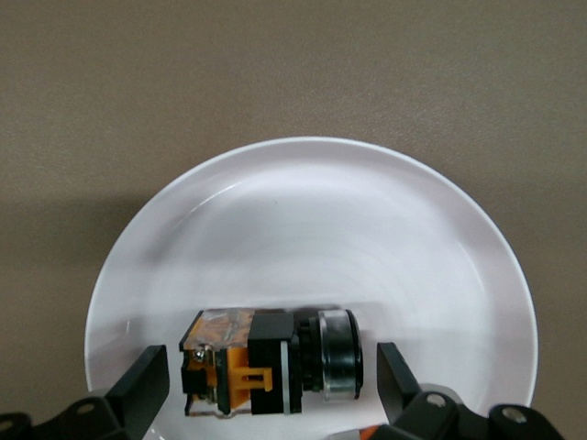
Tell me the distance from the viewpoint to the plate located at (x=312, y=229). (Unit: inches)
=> approximately 6.0 in
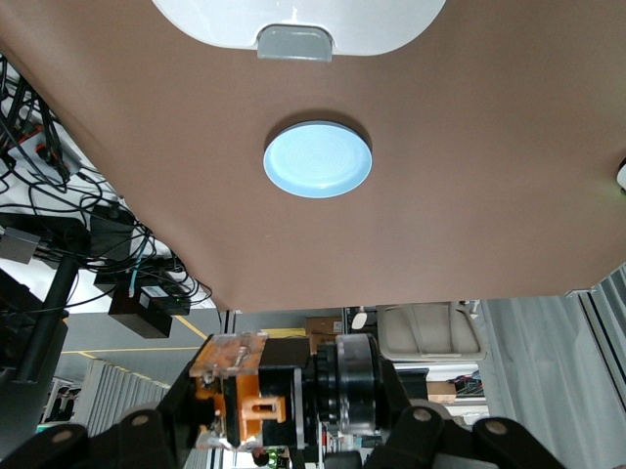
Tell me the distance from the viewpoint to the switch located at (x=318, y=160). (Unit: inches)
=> approximately 26.6 in
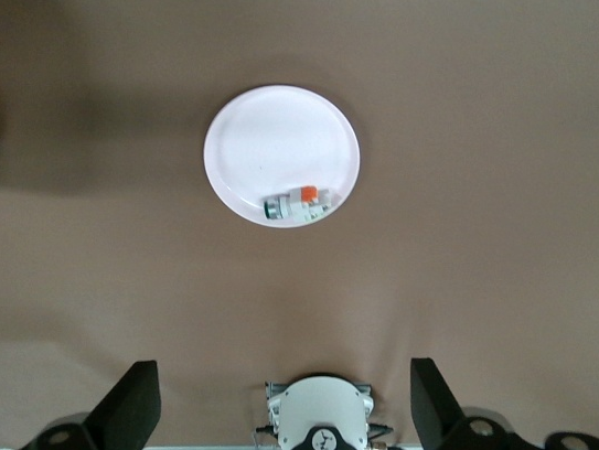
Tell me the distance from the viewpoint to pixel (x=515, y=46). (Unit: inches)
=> approximately 17.5 in
